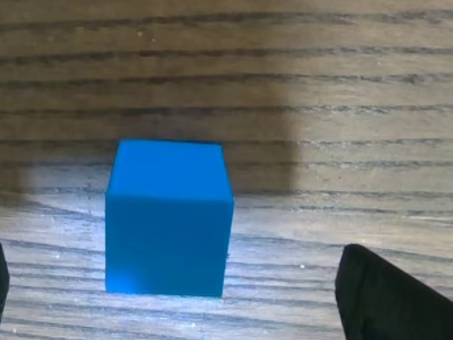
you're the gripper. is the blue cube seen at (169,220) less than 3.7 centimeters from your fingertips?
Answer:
yes
